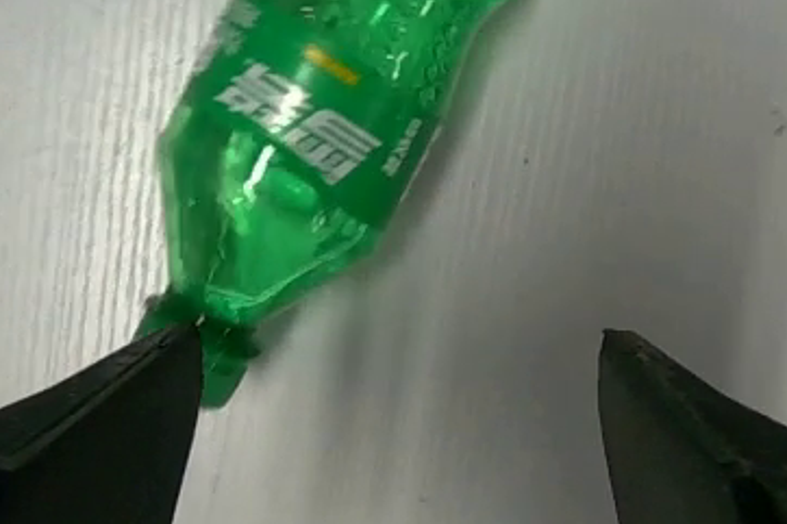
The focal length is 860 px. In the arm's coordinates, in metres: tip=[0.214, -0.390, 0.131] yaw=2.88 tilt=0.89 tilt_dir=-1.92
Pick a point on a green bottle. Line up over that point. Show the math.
Green bottle: at (296, 138)
Where the gripper would land: (374, 304)
Gap right in the picture ≈ -0.020 m
Gap up in the picture ≈ 0.042 m
Picture right, in the arm's axes = (cos(yaw), sin(yaw)) = (cos(2.88), sin(2.88)) = (-0.966, 0.259)
Picture up, in the arm's axes = (-sin(yaw), cos(yaw)) = (-0.259, -0.966)
Move = gap right × picture right + gap up × picture up = -0.020 × (-0.966, 0.259) + 0.042 × (-0.259, -0.966) = (0.008, -0.046) m
New position = tip + move = (0.214, -0.390) + (0.008, -0.046) = (0.222, -0.436) m
Length of the move = √(0.008² + (-0.046)²) = 0.047 m
Already lined up (within 0.02 m)? 0.047 ≥ 0.02, so no
